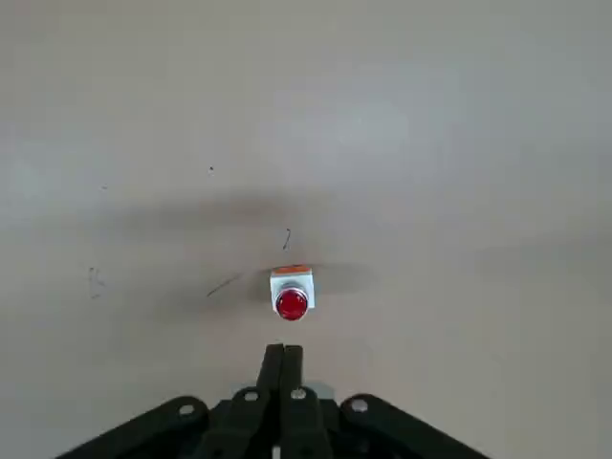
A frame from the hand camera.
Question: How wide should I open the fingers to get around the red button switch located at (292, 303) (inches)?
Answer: 1.0

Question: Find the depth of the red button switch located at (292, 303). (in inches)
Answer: 11.5

